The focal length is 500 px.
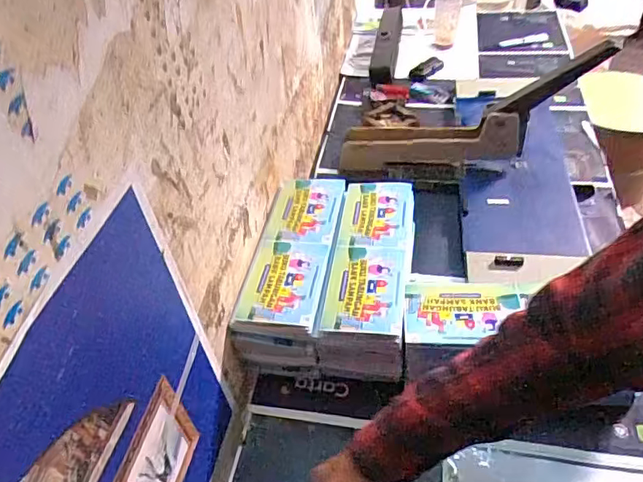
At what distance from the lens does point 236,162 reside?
0.694 m

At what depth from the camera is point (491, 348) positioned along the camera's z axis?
1.595 feet

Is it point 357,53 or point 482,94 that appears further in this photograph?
point 357,53

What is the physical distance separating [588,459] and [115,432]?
581 millimetres

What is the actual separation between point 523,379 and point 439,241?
24.83 inches

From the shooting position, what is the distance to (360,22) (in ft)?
5.470

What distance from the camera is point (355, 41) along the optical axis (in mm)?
1624

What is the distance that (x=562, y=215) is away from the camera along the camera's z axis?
3.708ft

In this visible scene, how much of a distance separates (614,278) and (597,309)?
32mm

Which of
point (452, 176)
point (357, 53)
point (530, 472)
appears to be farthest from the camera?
point (357, 53)

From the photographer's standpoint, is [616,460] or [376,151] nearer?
[616,460]

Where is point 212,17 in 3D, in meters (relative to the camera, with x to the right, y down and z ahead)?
(-0.124, -0.253, 0.576)

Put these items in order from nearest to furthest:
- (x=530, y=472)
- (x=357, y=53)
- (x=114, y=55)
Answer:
1. (x=114, y=55)
2. (x=530, y=472)
3. (x=357, y=53)

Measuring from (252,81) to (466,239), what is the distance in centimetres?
59.5

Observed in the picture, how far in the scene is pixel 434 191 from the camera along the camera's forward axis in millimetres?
1066

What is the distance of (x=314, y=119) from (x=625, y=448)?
2.781 ft

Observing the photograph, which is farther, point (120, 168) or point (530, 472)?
point (530, 472)

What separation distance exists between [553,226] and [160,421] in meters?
0.955

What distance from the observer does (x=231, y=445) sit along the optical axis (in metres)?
0.689

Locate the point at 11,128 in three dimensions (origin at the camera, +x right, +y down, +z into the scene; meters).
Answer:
(-0.187, -0.068, 0.302)

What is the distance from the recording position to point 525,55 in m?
1.548

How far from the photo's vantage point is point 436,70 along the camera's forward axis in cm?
142.0

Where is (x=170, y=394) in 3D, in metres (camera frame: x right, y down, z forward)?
(-0.161, 0.163, 0.526)
